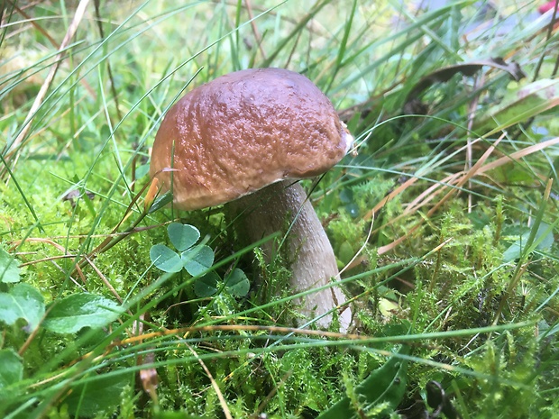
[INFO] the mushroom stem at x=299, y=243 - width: 1 in.
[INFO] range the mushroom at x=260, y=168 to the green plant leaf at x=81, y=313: 3 in.
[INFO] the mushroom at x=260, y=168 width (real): 3 in.
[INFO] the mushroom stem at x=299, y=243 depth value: 8 in.
